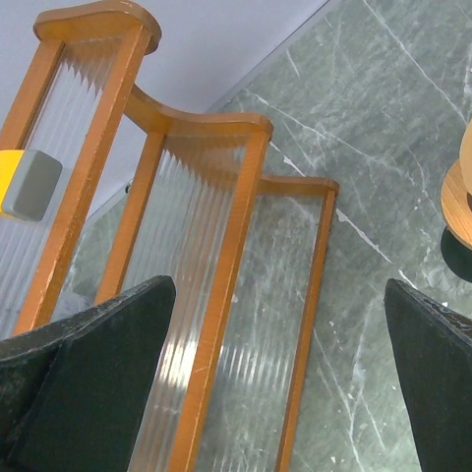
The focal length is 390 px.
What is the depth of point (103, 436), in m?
0.105
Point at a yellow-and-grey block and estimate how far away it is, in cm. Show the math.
Location: (17, 177)
Endpoints: (10, 216), (24, 150)
Size in the image = √((24 - 10)² + (216 - 150)²) = 67 px
True size ≈ 4.4 cm
Distance from the camera = focal length · true size / size in the image = 390 · 4.4 / 67 = 25.6 cm
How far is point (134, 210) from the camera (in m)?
0.397
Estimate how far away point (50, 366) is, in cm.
8.3
